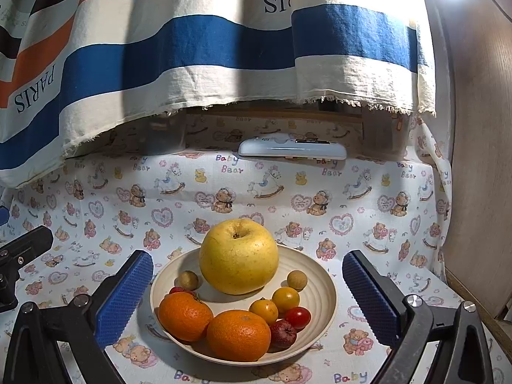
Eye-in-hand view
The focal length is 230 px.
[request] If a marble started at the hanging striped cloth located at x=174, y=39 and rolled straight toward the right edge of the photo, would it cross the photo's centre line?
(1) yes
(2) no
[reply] (1) yes
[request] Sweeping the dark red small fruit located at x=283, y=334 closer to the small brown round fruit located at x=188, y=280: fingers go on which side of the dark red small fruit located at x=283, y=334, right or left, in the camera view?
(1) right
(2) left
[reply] (1) right
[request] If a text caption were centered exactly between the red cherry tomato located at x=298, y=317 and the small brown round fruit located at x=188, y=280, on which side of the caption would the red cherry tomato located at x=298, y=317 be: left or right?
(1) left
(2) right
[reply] (2) right
